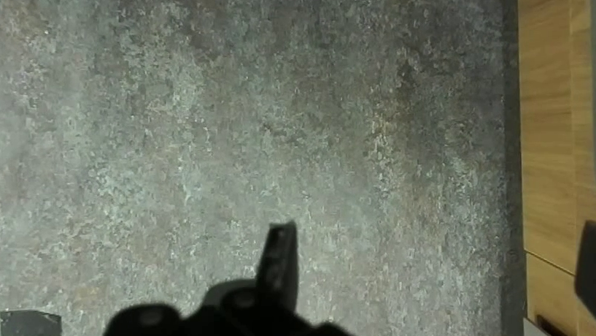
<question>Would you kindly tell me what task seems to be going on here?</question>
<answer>No clear task is visible, as the gripper does not appear to be holding or working on anything.</answer>
<question>Estimate how far the spot at (55, 213) lies from the floor at (338, 132) in the physical scene.</question>
<answer>485 mm</answer>
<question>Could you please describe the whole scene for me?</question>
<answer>The view is mostly a flat, mottled grey surface that looks like a floor, with a light wood-coloured panel along the right side. Dark, blurry shapes that look like parts of the gripper reach in from the bottom, and another dark shape shows at the right edge. A dark object is also partly visible in the bottom left corner.</answer>
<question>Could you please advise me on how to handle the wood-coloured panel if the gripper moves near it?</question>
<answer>Approach it slowly and avoid scraping or bumping its surface.</answer>
